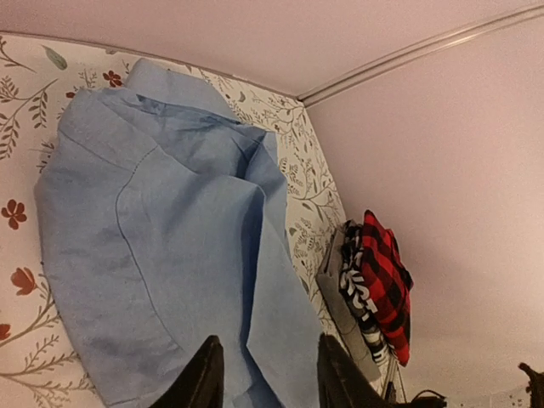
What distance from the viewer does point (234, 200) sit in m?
0.27

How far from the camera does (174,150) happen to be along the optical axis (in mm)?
236

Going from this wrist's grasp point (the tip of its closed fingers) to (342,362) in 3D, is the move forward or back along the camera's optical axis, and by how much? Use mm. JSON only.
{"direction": "back", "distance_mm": 21}

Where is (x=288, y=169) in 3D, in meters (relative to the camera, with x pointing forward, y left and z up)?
(0.462, -0.031, 0.049)

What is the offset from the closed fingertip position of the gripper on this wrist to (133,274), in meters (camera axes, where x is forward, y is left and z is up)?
(0.089, 0.095, 0.000)

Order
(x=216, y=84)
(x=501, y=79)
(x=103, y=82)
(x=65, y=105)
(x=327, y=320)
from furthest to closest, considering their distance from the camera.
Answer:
(x=501, y=79), (x=327, y=320), (x=216, y=84), (x=103, y=82), (x=65, y=105)

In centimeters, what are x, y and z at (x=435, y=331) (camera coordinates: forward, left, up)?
(64.0, -44.9, -35.3)

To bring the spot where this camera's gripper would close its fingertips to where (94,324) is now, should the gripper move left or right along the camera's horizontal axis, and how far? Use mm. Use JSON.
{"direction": "left", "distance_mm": 109}

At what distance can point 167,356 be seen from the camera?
181 mm

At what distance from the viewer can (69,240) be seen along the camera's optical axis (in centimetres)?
14.8

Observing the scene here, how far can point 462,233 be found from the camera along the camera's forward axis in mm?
579

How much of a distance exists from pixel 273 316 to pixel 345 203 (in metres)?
0.48

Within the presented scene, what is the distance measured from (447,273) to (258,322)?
579mm

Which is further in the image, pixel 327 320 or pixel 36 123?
pixel 327 320

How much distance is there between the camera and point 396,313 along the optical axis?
16.84 inches

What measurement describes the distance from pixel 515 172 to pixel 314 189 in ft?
1.58

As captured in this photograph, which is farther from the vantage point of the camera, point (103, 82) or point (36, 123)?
point (103, 82)

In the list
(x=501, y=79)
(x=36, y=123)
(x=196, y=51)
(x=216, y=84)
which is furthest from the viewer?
(x=501, y=79)

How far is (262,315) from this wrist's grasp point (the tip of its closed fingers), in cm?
17.1

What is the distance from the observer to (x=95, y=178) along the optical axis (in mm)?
169

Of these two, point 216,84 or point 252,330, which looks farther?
point 216,84

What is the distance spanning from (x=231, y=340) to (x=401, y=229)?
1.809 feet

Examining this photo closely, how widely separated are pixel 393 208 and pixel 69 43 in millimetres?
679

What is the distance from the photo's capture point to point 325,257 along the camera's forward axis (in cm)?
46.3

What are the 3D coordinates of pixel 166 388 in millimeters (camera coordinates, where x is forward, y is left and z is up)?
(165, 72, -132)

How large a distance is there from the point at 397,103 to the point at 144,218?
0.61 m

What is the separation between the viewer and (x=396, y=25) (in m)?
0.42
